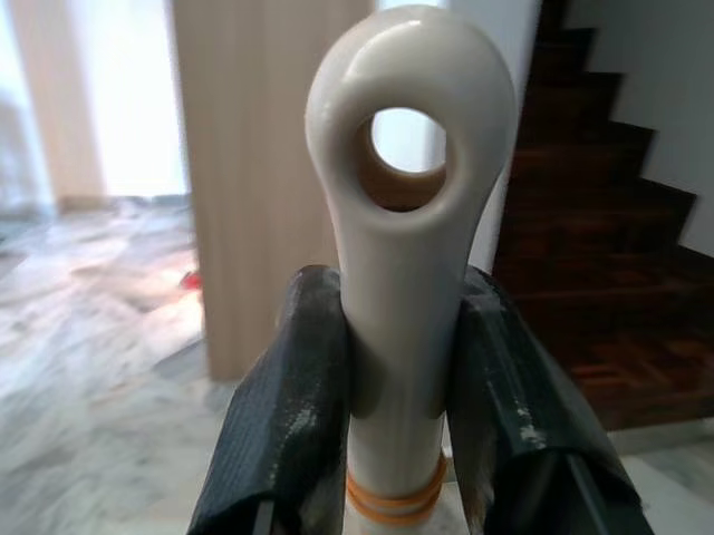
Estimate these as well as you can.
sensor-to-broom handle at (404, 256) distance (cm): 6.5
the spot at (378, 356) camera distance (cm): 7.6
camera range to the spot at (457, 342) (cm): 8.1
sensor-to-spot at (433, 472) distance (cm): 10.4
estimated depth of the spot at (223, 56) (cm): 102.5
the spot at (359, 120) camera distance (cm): 6.4
